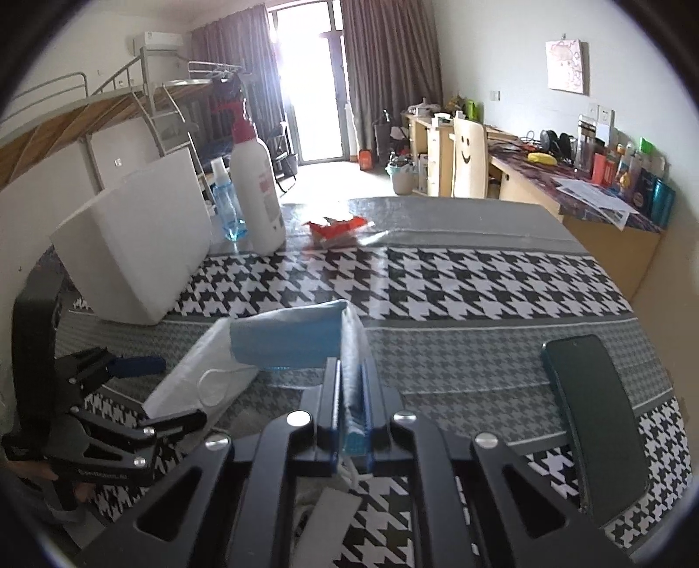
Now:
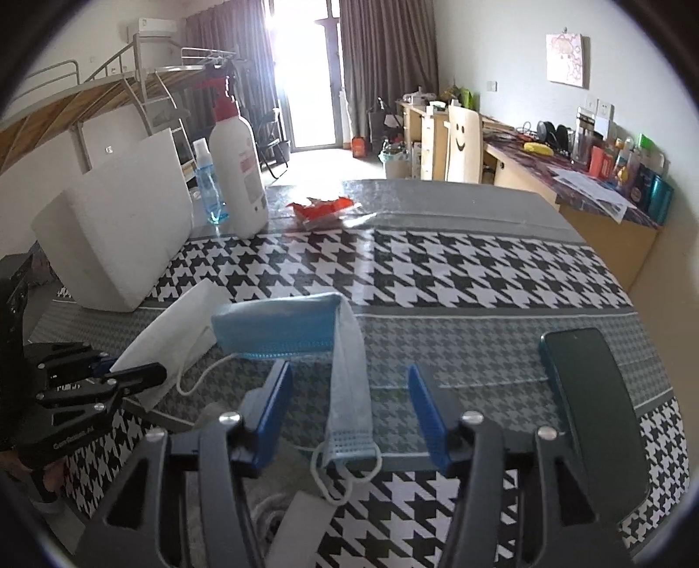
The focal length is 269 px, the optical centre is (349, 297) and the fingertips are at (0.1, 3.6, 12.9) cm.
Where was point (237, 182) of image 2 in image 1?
[256, 202]
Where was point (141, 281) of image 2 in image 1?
[164, 296]
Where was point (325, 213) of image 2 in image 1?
[341, 232]
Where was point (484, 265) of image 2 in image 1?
[490, 279]
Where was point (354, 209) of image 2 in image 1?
[367, 228]
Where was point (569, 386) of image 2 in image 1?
[569, 389]
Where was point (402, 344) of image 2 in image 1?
[416, 354]
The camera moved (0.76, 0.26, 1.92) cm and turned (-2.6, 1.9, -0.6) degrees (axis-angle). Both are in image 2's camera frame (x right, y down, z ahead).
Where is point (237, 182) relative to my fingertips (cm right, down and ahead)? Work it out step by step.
Match in image 1: (256, 202)
Lens distortion: too large to triangulate
Estimated depth ~ 25.6 cm
Right of the camera ~ -12.3 cm
Down from the camera ~ -12.7 cm
From the fingertips = (right, down, depth) - fingertips = (-12.3, -12.7, 25.6) - (0.1, 3.6, 12.9) = (-12.4, -16.3, 12.7) cm
If I closed now, would that point be between the fingertips? no
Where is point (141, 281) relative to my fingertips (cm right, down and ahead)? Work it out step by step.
Match in image 1: (164, 296)
Lens distortion: too large to triangulate
Estimated depth ~ 23.7 cm
Right of the camera ~ -23.7 cm
Down from the camera ~ -1.9 cm
From the fingertips = (right, down, depth) - fingertips = (-23.7, -1.9, 23.7) - (0.1, 3.6, 12.9) = (-23.8, -5.5, 10.8) cm
If I closed now, would that point be between the fingertips? no
